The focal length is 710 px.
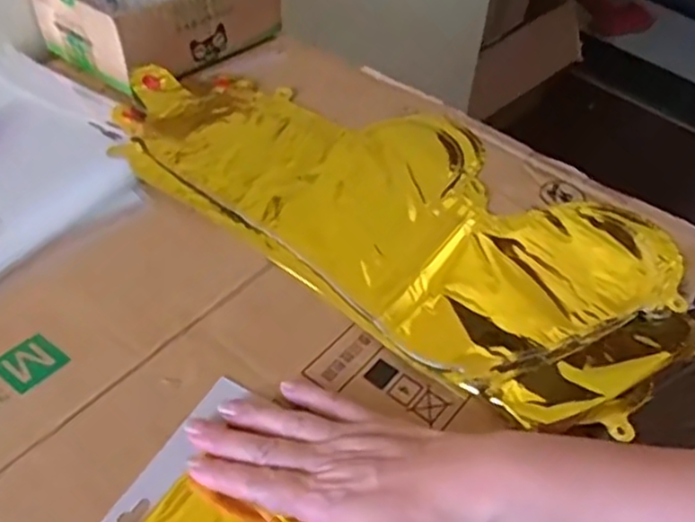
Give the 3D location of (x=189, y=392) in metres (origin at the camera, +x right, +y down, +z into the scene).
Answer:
(-0.093, 0.078, 0.426)

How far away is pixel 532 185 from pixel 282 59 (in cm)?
27.5

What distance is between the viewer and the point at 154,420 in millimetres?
407

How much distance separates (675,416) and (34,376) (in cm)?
60.8

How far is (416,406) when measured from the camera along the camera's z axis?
0.43m

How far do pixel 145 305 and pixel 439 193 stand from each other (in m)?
0.24

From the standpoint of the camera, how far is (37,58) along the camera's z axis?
2.219 ft

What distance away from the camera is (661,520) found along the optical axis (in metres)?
0.31

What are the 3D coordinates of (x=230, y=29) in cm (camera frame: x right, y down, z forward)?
(-10.7, -21.3, 67.5)

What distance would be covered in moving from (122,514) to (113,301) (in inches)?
5.64

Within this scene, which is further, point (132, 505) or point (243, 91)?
point (243, 91)

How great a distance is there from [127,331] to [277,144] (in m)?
0.22

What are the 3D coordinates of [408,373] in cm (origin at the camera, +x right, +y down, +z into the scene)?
(3.8, 7.0, 44.0)

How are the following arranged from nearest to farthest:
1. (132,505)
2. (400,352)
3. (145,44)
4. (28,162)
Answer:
(132,505)
(400,352)
(28,162)
(145,44)

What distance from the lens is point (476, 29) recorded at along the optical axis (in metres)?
1.41

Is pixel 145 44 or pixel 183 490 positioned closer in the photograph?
pixel 183 490

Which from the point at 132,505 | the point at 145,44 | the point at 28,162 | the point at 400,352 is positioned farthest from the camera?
the point at 145,44

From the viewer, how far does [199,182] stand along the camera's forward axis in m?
0.55

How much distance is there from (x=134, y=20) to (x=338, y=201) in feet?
0.77

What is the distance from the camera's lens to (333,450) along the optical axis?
36.9 cm

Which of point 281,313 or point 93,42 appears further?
point 93,42

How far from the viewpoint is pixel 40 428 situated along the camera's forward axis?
40.4 cm

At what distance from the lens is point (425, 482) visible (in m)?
0.34
